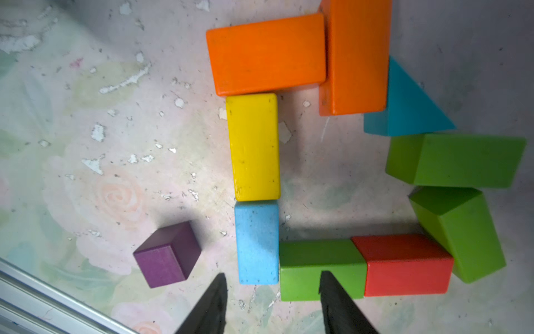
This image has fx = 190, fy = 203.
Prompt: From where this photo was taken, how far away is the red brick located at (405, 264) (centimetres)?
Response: 12.9 centimetres.

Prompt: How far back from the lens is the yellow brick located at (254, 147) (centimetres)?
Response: 10.8 centimetres.

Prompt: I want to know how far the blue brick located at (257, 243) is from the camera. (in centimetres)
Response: 12.5 centimetres.

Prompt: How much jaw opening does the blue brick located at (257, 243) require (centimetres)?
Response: 2.8 centimetres.

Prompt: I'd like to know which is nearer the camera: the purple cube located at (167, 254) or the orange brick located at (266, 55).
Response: The orange brick.

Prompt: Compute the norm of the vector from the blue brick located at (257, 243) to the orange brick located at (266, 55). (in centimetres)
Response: 10.4 centimetres.

